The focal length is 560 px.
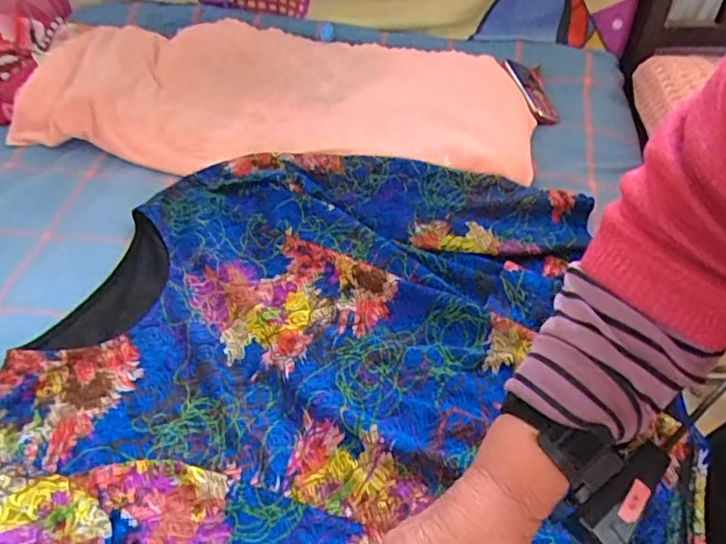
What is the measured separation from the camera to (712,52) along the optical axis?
77.6 cm

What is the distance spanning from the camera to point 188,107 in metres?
0.767

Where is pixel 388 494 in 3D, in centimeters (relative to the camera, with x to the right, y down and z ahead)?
(1.9, 16.7, 42.3)

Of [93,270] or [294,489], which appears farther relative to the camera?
[93,270]

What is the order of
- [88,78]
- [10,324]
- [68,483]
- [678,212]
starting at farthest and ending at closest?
[88,78], [10,324], [68,483], [678,212]

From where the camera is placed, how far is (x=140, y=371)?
0.508 meters

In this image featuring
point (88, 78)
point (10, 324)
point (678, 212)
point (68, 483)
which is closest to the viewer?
point (678, 212)

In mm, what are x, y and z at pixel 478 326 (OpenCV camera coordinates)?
(107, 50, 518)

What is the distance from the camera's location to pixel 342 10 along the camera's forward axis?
2.898 ft

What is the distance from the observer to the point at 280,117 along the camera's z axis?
757 mm

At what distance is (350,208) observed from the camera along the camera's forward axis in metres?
0.646

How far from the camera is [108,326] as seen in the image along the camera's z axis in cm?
54.5

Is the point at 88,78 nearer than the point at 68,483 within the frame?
No

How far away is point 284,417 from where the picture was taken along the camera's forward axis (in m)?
0.478

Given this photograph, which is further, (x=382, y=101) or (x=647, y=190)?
(x=382, y=101)

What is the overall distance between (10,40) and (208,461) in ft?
2.376

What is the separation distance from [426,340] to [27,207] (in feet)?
1.600

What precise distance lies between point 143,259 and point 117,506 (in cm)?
25.9

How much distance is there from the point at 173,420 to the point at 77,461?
77 millimetres

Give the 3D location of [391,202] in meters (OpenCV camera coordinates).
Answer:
(0.034, -0.082, 0.661)

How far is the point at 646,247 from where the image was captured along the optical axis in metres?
0.313

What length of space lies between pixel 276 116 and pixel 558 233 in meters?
0.397

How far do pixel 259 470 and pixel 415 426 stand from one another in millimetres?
130
